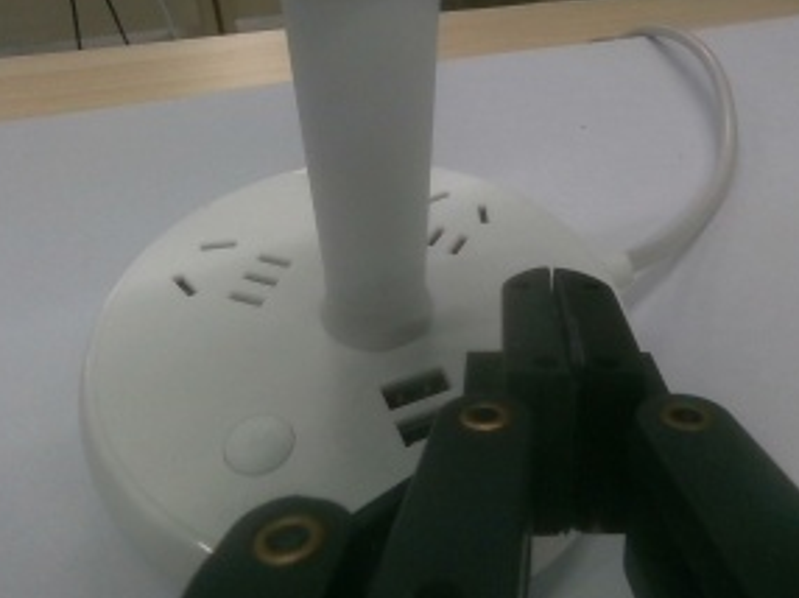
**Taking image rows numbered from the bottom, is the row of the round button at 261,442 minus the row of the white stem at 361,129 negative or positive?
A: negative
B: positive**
A

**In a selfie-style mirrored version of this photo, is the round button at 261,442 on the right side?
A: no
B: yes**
B

